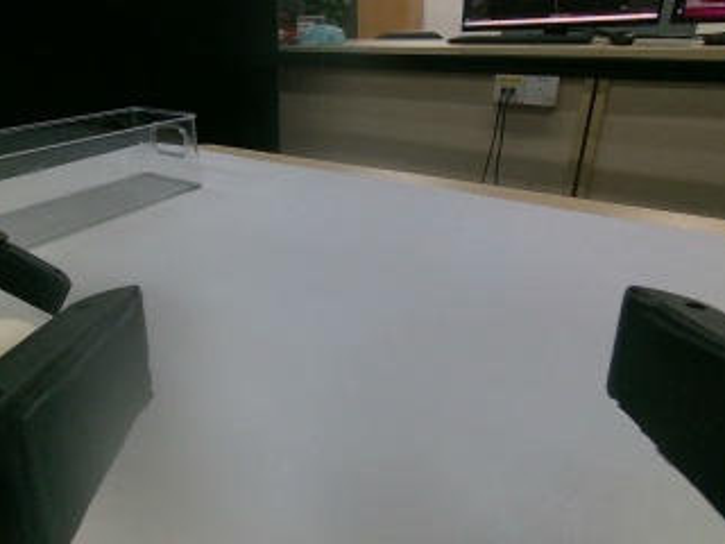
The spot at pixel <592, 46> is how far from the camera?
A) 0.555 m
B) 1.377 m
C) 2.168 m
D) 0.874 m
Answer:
B
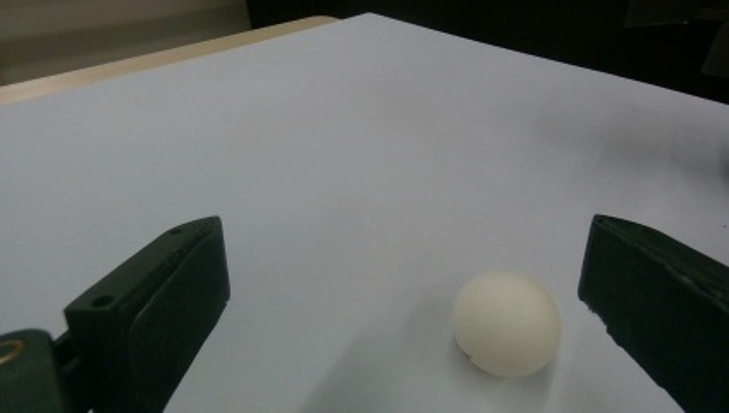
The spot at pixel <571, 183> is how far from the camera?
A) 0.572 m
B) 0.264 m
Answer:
B
